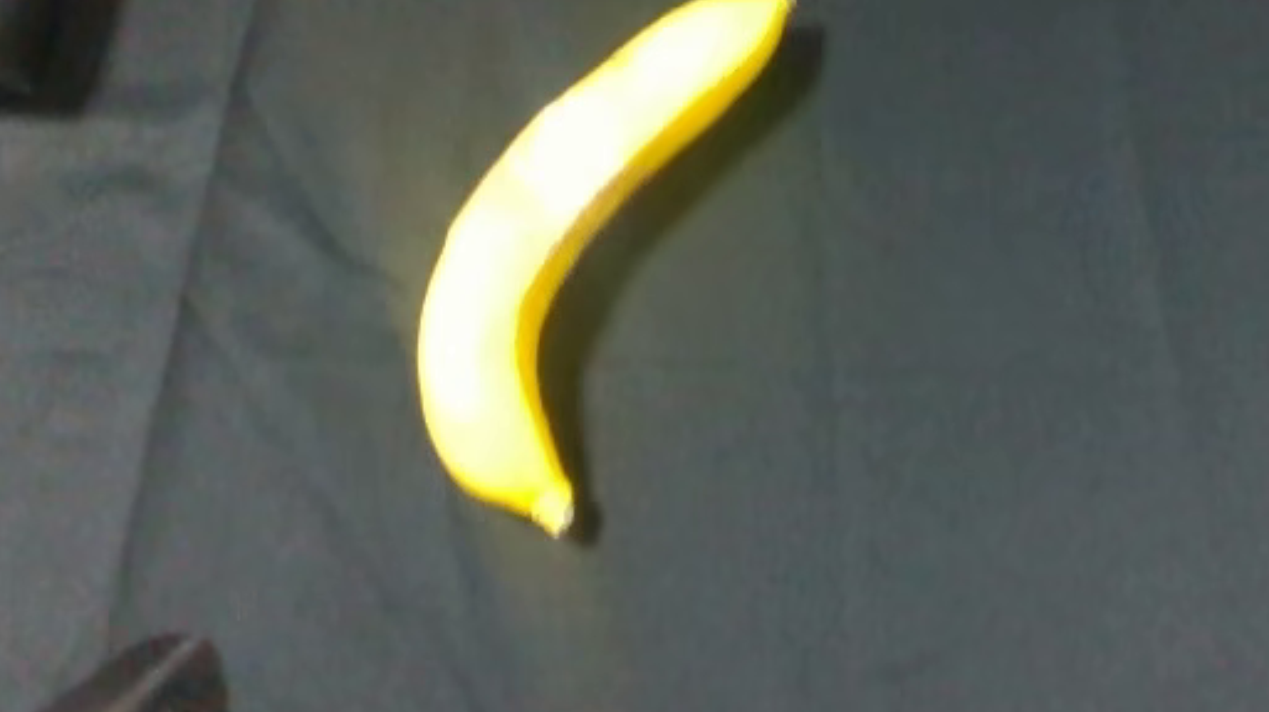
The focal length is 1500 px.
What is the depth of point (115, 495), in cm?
44.7
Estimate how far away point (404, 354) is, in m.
0.46
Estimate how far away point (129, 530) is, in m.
0.44
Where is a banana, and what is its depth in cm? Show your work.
Pixel: (674, 80)
Opposite edges: (462, 485), (665, 15)
Span in pixels = √((665 - 462)² + (485 - 15)²) = 512 px
Actual span ≈ 15.8 cm
Distance from the camera = focal length · actual span / span in pixels = 1500 · 15.8 / 512 = 46.3 cm
